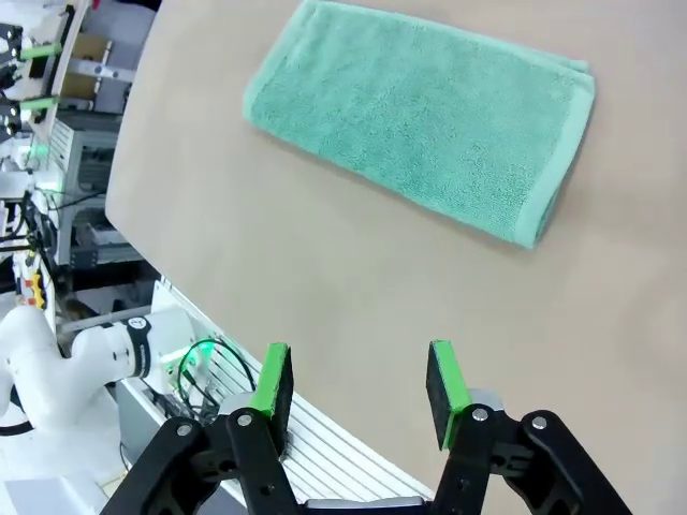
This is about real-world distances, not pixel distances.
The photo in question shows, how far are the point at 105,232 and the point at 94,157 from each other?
49.1 centimetres

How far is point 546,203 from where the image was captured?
0.276m

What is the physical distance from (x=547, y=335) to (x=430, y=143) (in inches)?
7.68

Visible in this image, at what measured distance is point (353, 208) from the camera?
38.9cm

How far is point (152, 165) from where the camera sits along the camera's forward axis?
0.593 m

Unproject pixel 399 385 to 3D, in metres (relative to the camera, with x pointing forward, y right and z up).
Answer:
(0.373, 0.055, -0.123)

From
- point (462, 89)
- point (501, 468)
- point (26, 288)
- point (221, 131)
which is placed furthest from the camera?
point (26, 288)

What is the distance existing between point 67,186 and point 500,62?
1594mm

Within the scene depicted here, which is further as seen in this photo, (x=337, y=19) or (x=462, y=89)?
(x=337, y=19)

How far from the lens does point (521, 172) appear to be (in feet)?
0.953

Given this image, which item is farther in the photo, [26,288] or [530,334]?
[26,288]

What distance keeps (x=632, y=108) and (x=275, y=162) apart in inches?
14.76

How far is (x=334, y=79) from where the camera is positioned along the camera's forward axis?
0.376 m

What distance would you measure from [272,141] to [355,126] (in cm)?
12.4

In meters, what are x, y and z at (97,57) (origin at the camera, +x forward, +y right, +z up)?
(2.590, -2.165, 1.798)

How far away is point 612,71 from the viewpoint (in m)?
0.243

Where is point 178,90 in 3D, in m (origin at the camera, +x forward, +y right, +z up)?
(0.547, -0.266, 0.276)

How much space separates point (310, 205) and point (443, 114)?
17.2 cm

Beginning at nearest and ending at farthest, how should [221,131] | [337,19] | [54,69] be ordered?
1. [337,19]
2. [221,131]
3. [54,69]

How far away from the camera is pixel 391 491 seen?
1.778 feet

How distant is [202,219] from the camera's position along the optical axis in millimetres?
521

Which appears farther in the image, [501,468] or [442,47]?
[442,47]

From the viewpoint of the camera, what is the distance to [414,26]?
1.080ft
